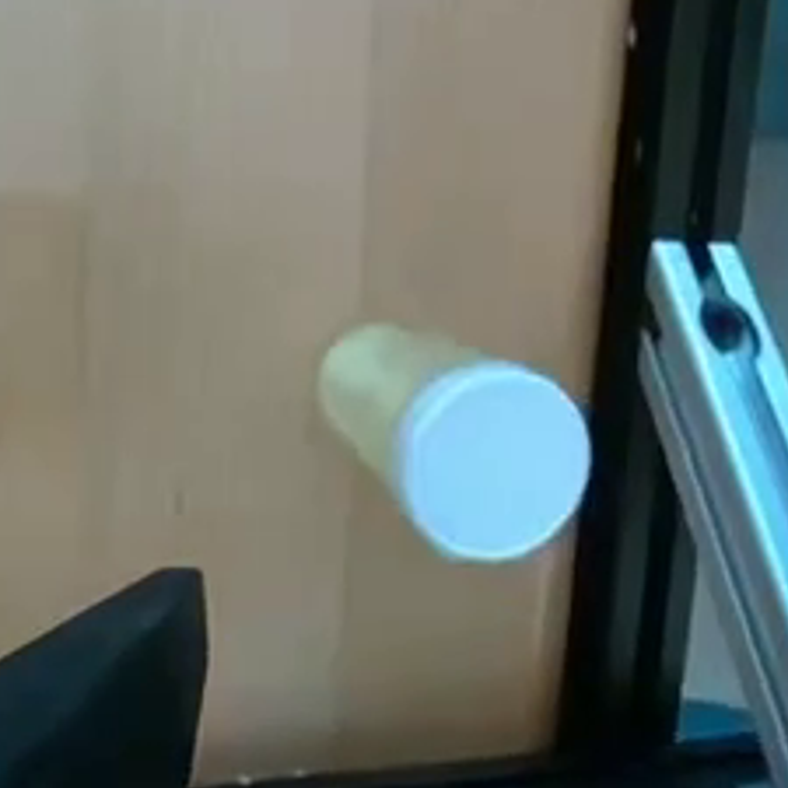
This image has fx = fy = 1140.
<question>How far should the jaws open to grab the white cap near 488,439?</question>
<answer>About 26 millimeters.</answer>
